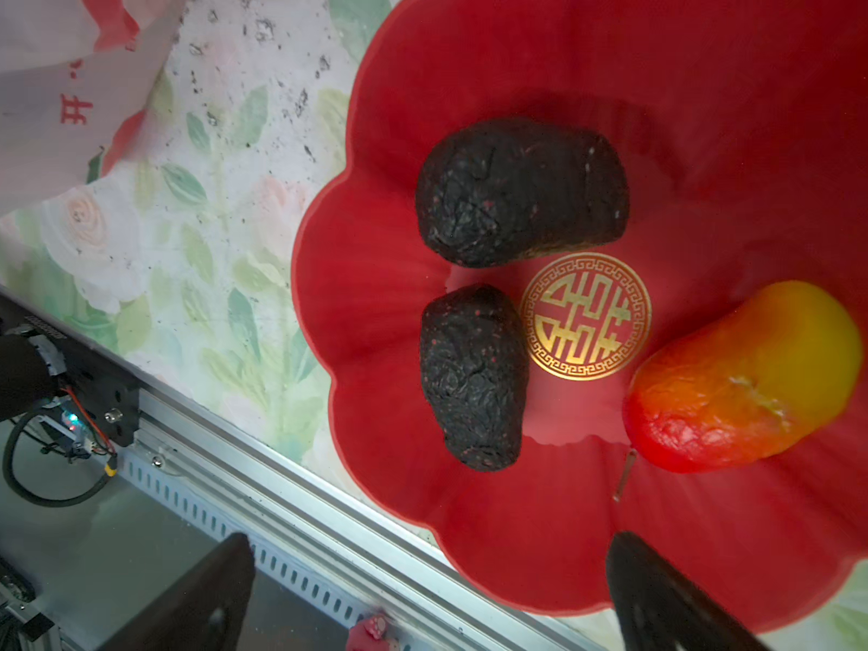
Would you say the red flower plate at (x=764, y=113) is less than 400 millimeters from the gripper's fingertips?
yes
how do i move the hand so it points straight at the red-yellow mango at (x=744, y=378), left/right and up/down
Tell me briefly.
Shift 107 millimeters to the right and 20 millimeters up.
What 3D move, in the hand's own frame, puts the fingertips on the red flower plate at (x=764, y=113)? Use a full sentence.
It's 110 millimeters to the right, 96 millimeters up and 79 millimeters forward.
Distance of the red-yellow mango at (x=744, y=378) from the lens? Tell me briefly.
About 126 millimeters from the camera.
